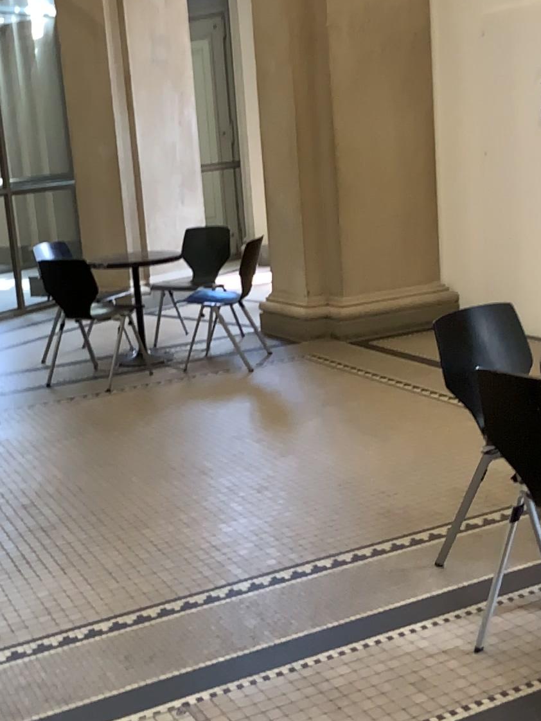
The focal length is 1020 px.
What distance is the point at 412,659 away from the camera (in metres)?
2.83

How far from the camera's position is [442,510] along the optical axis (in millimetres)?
3934

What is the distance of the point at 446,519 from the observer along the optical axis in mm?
3809

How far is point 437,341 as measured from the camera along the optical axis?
11.2 feet

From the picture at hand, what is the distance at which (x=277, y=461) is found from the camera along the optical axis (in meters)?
4.56

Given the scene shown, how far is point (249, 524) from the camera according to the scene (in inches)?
153

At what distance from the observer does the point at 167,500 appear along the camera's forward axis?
13.7ft

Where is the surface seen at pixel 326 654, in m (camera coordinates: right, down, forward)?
(0.15, 0.82, 2.88)

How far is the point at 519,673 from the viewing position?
2.73 m

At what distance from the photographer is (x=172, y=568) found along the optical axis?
11.6ft
